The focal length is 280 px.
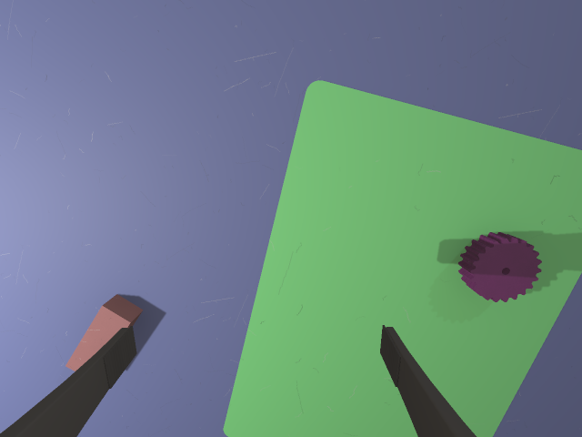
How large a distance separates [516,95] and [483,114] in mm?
24

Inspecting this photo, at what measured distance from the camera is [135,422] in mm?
268

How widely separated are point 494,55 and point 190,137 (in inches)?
8.61

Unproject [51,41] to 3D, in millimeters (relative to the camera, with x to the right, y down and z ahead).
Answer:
(-167, -123, 193)

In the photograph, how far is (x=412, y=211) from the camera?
213mm

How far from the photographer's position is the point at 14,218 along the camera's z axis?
0.733ft

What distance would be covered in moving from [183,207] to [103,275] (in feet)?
0.310

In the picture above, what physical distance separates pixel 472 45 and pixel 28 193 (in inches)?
13.58

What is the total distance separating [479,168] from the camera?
20.4 cm

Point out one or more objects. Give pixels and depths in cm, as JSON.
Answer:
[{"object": "gear", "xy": [499, 266], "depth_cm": 20.4}, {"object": "block", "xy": [104, 329], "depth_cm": 22.4}]

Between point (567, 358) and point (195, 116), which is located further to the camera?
point (567, 358)

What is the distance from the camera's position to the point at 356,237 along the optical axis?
21.9 cm

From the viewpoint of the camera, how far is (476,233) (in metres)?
0.215

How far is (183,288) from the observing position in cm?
23.4

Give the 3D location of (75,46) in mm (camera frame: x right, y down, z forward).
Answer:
(-151, -120, 193)

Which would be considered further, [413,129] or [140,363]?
[140,363]

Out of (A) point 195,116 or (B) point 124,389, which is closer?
(A) point 195,116

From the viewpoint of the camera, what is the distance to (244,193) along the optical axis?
213mm
